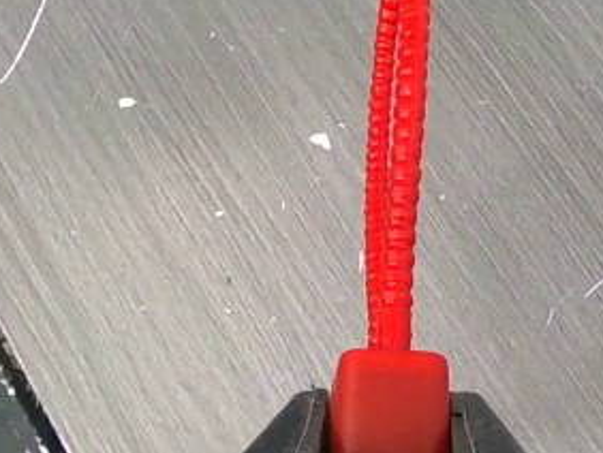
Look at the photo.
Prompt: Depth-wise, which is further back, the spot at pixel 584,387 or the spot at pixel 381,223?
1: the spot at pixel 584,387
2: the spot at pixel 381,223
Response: 1: the spot at pixel 584,387

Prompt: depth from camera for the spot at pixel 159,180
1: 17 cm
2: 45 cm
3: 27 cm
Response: 2: 45 cm

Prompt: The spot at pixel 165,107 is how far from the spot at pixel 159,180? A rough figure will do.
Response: 4 cm

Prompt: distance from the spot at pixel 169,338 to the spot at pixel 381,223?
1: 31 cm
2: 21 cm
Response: 1: 31 cm

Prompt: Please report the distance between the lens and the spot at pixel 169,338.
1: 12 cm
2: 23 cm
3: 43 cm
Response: 3: 43 cm

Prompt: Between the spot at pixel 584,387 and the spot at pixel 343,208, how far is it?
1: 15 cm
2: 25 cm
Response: 1: 15 cm

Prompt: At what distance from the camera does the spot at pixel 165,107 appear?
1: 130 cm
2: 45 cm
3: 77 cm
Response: 2: 45 cm

